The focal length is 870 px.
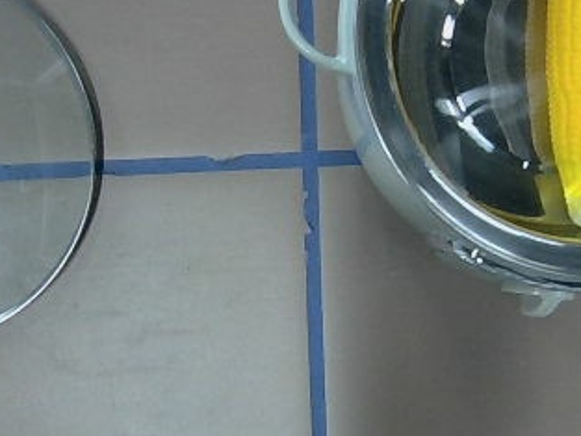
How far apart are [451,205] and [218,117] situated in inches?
7.43

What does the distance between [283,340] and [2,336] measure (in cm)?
17.7

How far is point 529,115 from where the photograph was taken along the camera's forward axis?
49.7cm

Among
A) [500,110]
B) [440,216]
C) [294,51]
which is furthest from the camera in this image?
[294,51]

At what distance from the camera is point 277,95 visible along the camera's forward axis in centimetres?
53.7

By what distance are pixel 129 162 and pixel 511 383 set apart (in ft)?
0.906

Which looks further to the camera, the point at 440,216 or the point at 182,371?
the point at 182,371

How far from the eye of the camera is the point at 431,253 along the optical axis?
0.538 metres

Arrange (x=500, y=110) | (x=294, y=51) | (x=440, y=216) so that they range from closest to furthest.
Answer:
(x=440, y=216)
(x=500, y=110)
(x=294, y=51)

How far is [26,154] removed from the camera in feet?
1.788

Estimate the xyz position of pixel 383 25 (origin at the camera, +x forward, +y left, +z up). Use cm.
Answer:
(41.1, -4.4, 9.1)

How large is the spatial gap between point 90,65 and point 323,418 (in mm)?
263

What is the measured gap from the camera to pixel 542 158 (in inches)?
19.47

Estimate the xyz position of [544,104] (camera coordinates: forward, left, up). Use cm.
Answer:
(48.9, -14.4, 6.4)

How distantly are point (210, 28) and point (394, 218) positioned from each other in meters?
0.161

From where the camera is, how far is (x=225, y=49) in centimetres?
53.7

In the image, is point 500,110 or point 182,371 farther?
point 182,371

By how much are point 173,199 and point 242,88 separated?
81mm

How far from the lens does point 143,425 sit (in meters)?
0.551

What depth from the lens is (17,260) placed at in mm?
549

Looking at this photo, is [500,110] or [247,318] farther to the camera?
[247,318]

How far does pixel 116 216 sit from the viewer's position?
1.789ft

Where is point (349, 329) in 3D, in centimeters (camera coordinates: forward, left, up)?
(54.2, -3.7, -7.0)
